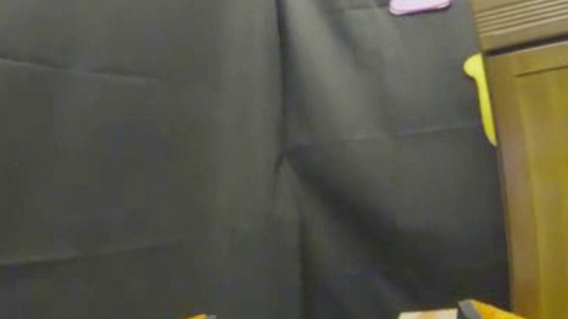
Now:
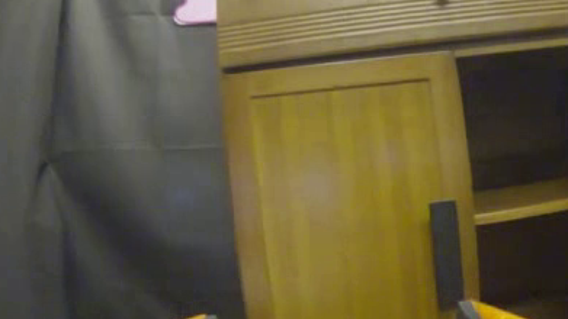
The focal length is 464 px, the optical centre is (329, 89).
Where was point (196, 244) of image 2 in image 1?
[434, 224]
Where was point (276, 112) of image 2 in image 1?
[540, 88]
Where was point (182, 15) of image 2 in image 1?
[397, 5]
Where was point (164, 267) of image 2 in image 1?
[402, 248]
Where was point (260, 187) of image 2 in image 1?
[536, 159]
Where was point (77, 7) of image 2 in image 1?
[292, 9]
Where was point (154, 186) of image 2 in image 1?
[390, 172]
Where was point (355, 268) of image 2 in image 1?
out of view
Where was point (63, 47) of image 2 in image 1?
[284, 47]
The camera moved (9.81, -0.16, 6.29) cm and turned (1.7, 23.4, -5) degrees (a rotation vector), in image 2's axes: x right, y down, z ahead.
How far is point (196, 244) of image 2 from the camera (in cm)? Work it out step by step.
Match in image 1: (434, 224)
Lens distortion: too large to triangulate
Estimated depth ≈ 116.6 cm
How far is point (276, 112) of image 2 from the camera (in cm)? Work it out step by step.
Match in image 1: (540, 88)
Lens distortion: too large to triangulate
Estimated depth ≈ 55.1 cm
